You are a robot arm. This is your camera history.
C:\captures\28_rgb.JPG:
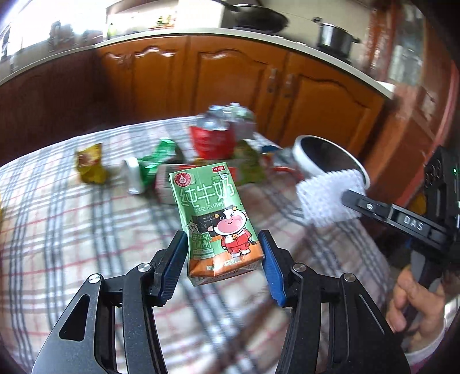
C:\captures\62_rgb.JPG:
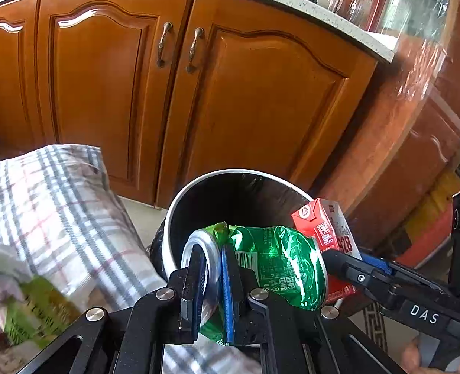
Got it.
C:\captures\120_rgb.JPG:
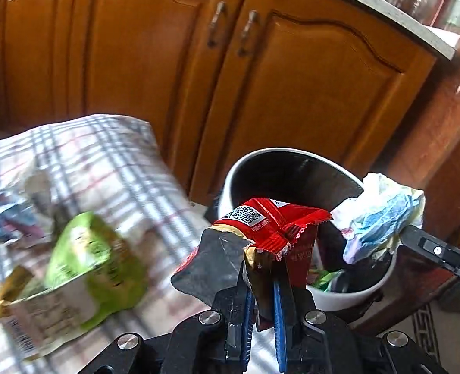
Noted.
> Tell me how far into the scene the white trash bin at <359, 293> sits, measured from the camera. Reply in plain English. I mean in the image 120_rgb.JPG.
That's 18.8 centimetres.
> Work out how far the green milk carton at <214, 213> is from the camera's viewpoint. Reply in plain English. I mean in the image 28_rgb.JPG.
That's 11.4 centimetres.
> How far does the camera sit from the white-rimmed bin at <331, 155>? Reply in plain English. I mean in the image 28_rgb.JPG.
Somewhere near 41.6 centimetres.
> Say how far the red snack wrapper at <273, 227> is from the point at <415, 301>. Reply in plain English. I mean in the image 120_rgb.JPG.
About 44.0 centimetres apart.
